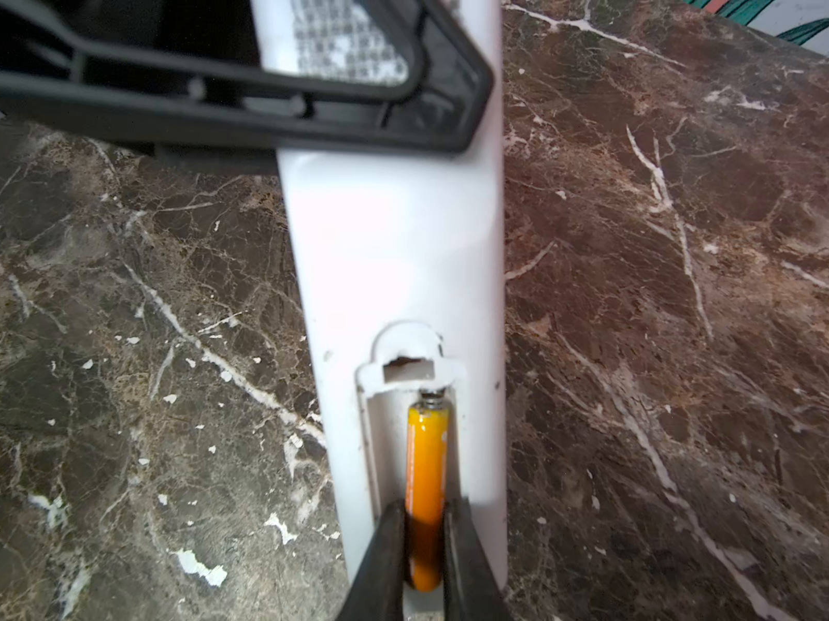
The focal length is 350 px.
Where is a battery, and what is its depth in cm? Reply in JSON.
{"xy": [431, 410], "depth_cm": 8.3}
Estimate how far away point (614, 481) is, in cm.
18.3
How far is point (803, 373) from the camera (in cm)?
19.6
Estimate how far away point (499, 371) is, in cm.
8.3
